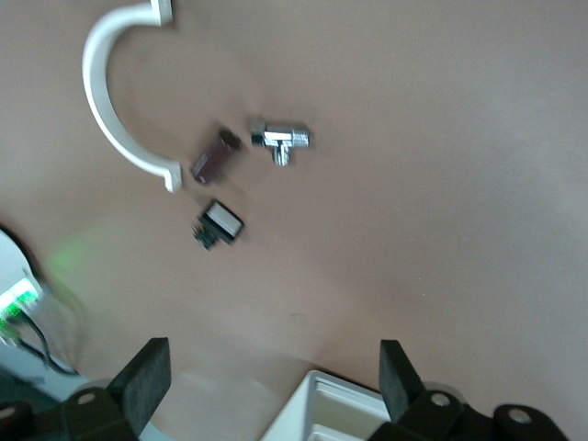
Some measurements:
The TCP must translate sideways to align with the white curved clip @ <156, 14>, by 11.5 cm to the left.
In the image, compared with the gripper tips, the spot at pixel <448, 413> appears lower.
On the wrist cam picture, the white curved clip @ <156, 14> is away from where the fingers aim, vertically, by 23.5 cm up.
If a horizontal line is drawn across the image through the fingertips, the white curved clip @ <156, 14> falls above it.
